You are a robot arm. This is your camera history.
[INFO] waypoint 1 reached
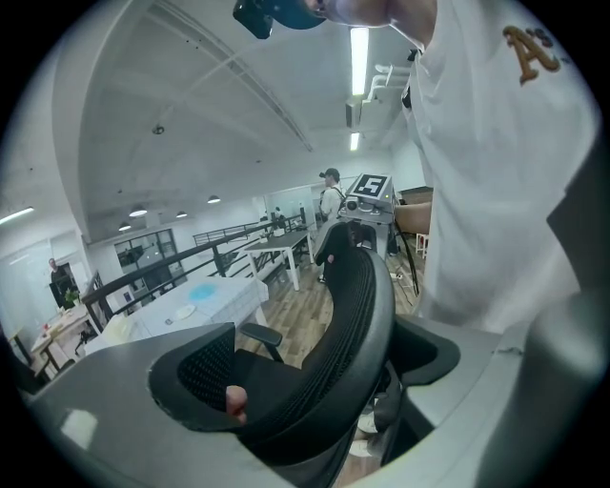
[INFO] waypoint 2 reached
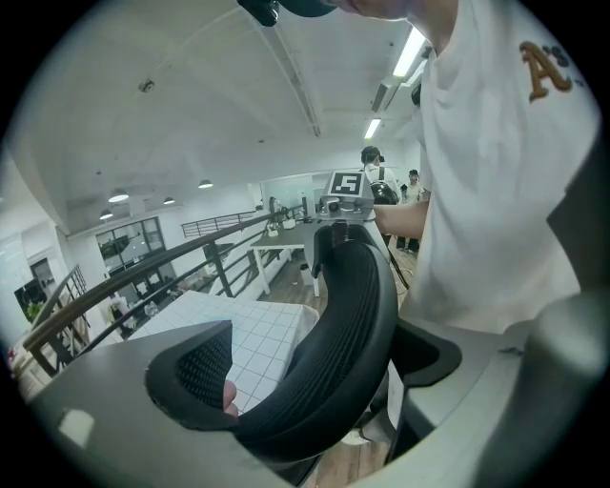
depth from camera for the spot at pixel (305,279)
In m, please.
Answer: 2.05 m.
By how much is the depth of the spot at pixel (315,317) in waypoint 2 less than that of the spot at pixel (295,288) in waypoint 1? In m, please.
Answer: 1.52 m.
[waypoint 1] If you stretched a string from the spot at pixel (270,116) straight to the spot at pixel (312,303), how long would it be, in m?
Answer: 3.91 m.
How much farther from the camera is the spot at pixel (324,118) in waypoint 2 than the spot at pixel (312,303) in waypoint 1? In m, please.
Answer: 1.39 m.
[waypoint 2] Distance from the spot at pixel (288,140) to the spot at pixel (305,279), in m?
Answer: 4.94 m.
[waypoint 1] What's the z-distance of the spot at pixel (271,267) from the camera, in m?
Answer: 3.06 m.
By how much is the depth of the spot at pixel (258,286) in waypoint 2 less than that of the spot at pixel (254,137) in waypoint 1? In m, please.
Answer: 1.43 m.
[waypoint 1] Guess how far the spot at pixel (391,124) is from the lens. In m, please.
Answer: 2.78 m.
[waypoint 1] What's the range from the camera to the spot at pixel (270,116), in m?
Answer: 2.59 m.
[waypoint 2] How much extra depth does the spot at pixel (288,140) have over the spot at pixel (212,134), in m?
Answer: 1.53 m.
